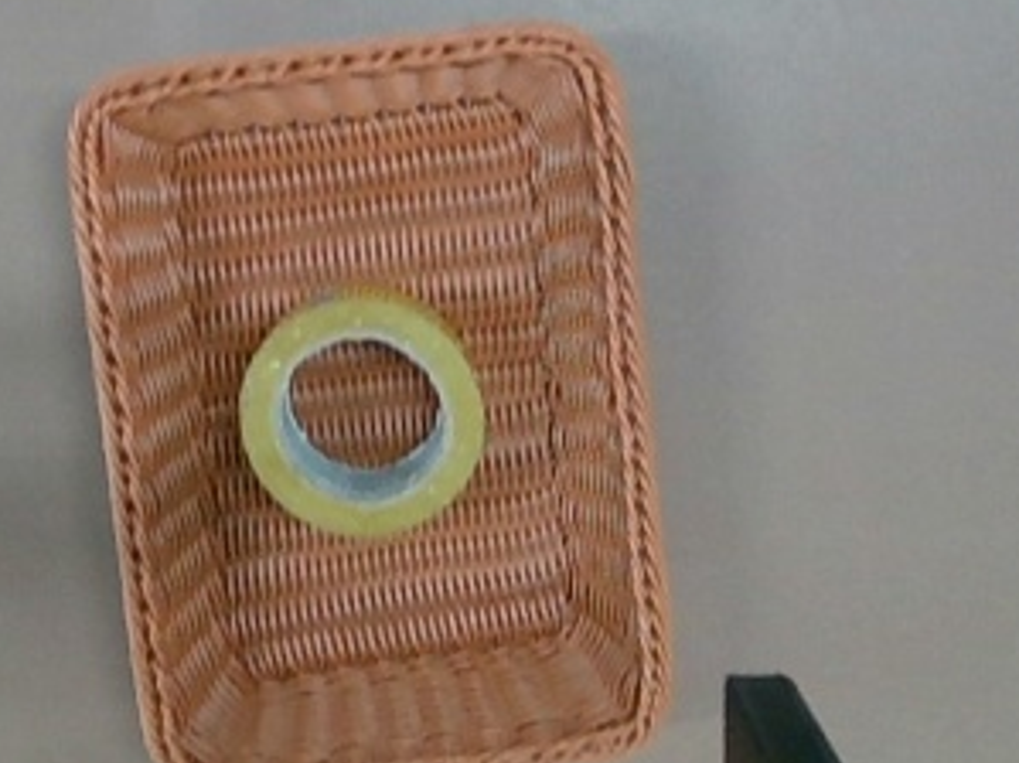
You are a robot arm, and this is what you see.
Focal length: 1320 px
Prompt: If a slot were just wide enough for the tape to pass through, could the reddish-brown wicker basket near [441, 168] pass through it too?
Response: no

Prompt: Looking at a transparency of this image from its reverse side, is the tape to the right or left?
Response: right

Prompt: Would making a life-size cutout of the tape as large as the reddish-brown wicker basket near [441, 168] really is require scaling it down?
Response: no

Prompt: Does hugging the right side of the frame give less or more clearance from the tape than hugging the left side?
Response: more

